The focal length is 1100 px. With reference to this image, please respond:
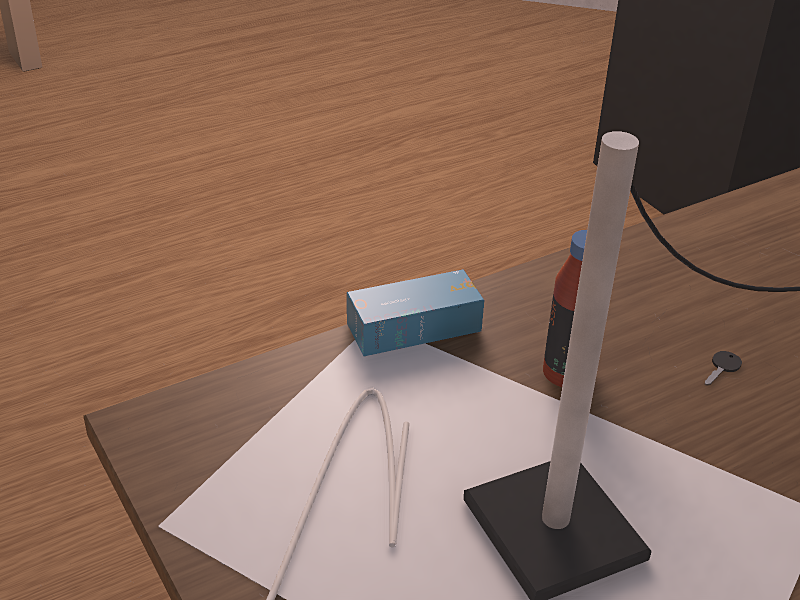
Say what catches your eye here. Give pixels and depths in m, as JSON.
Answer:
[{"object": "box", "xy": [414, 312], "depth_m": 1.029}]

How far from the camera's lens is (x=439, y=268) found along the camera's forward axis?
2.643m

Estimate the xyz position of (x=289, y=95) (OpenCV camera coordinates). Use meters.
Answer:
(-0.334, -0.618, 3.319)

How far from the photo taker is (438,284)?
1.064 m

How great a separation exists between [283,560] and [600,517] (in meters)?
0.251

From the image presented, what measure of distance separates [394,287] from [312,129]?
7.114 ft

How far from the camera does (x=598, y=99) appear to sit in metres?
3.352

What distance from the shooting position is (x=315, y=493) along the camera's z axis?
89.5 centimetres

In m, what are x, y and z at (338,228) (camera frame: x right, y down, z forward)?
(-0.155, -0.180, 2.766)

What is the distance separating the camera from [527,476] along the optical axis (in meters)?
0.903

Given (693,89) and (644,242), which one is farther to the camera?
(693,89)

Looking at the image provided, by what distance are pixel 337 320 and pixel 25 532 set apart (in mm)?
820

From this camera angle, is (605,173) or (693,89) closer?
(605,173)

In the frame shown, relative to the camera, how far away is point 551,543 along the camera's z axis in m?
0.848

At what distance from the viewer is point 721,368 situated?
3.400 ft

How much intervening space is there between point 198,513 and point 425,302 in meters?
0.298

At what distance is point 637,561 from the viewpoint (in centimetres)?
84.7

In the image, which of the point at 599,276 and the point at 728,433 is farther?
the point at 728,433
